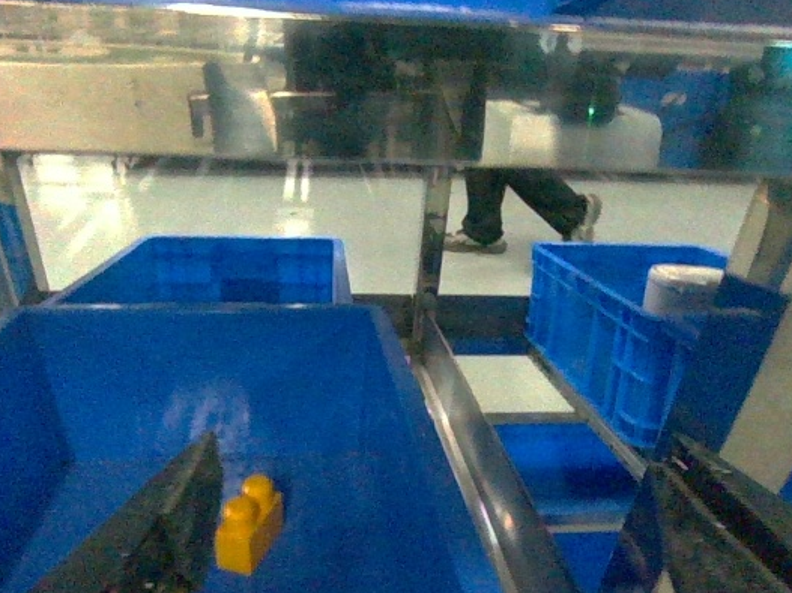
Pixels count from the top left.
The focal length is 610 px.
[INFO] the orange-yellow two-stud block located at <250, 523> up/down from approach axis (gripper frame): Down by 31 cm.
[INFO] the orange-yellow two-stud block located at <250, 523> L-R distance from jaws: Left by 11 cm.
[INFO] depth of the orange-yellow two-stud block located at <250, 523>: 48 cm.
